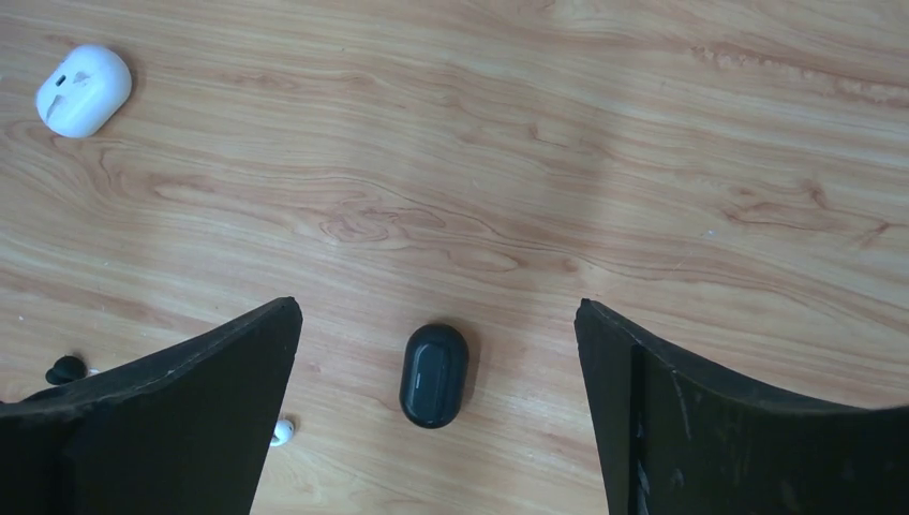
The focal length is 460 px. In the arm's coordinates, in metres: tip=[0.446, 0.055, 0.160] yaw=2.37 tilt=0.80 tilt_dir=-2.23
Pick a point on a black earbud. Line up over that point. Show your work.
Black earbud: pixel (66, 370)
Going straight down, the gripper lands at: (471, 264)
Error right in the image ≈ -0.298 m
Error up in the image ≈ -0.078 m
Image right, in the arm's axes = (cos(yaw), sin(yaw)) = (cos(2.37), sin(2.37)) = (-0.717, 0.697)
Image up, in the arm's axes = (-sin(yaw), cos(yaw)) = (-0.697, -0.717)
Move = error right × image right + error up × image up = -0.298 × (-0.717, 0.697) + (-0.078) × (-0.697, -0.717) = (0.268, -0.152) m
Goal = tip + move = (0.446, 0.055) + (0.268, -0.152) = (0.714, -0.097) m
Length of the move = √(0.268² + (-0.152)²) = 0.308 m
Lined up to begin with (within 0.02 m)? 0.308 ≥ 0.02, so no
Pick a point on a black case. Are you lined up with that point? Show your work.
Black case: pixel (434, 376)
Going straight down, the gripper lands at: (471, 264)
Error right in the image ≈ -0.021 m
Error up in the image ≈ -0.065 m
Image right, in the arm's axes = (cos(yaw), sin(yaw)) = (cos(2.37), sin(2.37)) = (-0.717, 0.697)
Image up, in the arm's axes = (-sin(yaw), cos(yaw)) = (-0.697, -0.717)
Move = error right × image right + error up × image up = -0.021 × (-0.717, 0.697) + (-0.065) × (-0.697, -0.717) = (0.060, 0.032) m
Goal = tip + move = (0.446, 0.055) + (0.060, 0.032) = (0.506, 0.087) m
Length of the move = √(0.060² + 0.032²) = 0.068 m
Lined up (within 0.02 m)? 0.068 ≥ 0.02, so no
